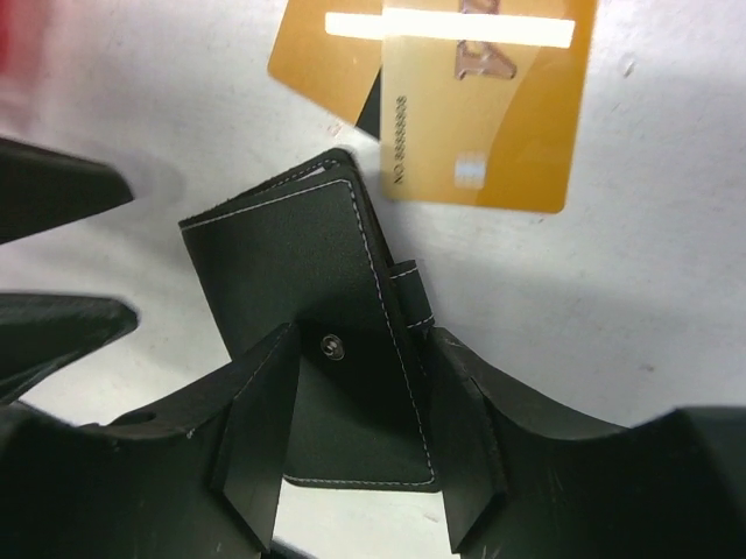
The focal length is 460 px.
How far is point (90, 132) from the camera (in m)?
0.183
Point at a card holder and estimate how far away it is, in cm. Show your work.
Location: (294, 250)
Edges: (265, 182), (404, 490)
Span in pixels = sqrt((404 - 265)^2 + (490 - 182)^2) = 338 px
Physical span ≈ 11.2 cm
Distance from the camera = focal length * physical span / span in pixels = 460 * 11.2 / 338 = 15.2 cm
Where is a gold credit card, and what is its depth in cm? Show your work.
Location: (485, 75)
Edges: (381, 103), (578, 106)
Span in pixels = sqrt((578 - 381)^2 + (106 - 103)^2) = 197 px
Physical span ≈ 5.4 cm
Distance from the camera = focal length * physical span / span in pixels = 460 * 5.4 / 197 = 12.6 cm
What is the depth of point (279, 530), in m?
0.218
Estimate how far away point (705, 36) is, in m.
0.102
